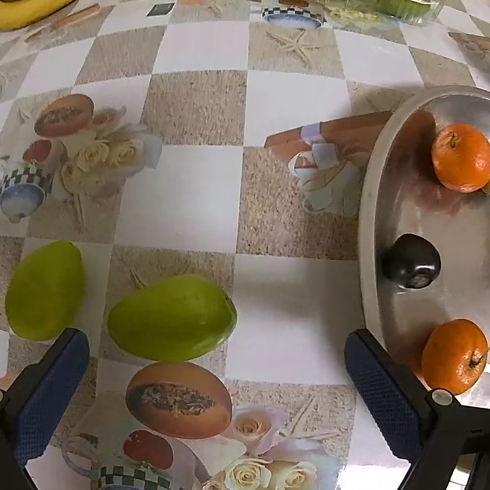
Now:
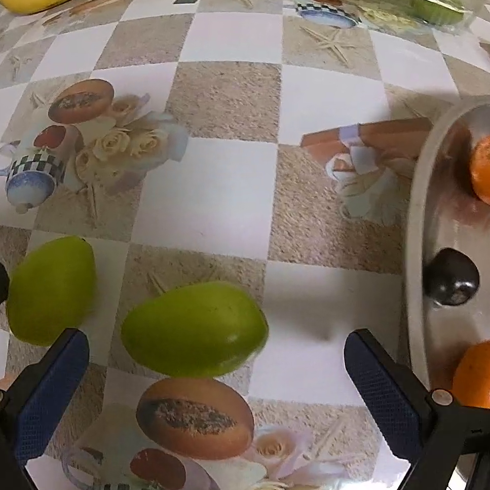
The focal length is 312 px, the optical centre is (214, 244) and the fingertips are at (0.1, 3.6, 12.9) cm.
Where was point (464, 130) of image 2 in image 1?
[424, 121]
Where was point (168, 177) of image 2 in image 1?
[145, 183]
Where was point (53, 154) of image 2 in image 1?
[41, 167]
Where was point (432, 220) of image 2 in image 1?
[393, 208]
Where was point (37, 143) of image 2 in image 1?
[25, 157]
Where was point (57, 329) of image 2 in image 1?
[53, 327]
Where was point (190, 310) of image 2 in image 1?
[168, 302]
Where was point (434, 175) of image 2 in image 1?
[389, 166]
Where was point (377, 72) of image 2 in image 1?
[340, 70]
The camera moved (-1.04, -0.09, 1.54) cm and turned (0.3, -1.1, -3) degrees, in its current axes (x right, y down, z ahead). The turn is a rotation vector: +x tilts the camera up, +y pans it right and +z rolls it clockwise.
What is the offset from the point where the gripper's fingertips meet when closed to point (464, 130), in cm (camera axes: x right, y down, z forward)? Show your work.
In image 1: (424, 121)
Lens distortion: too large to triangulate
Estimated depth ≈ 11.7 cm
Right of the camera ≈ 13.3 cm
Down from the camera ≈ -6.0 cm
From the fingertips = (right, down, depth) − fingertips = (13.3, -6.0, 11.7) − (0.1, 3.6, 12.9) = (13.2, -9.6, -1.2) cm
Between the fingers? no
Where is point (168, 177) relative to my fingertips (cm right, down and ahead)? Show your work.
In image 1: (145, 183)
Lens distortion: too large to triangulate
Estimated depth ≈ 15.5 cm
Right of the camera = (x − centre x) × depth ÷ focal length = (168 − 214) × 15.5 ÷ 312 = -2.3 cm
Down from the camera = (y − centre y) × depth ÷ focal length = (177 − 244) × 15.5 ÷ 312 = -3.3 cm
From the fingertips = (right, down, depth) − fingertips = (-2.3, -3.3, 15.5) − (0.1, 3.6, 12.9) = (-2.4, -6.9, 2.6) cm
Between the fingers? no
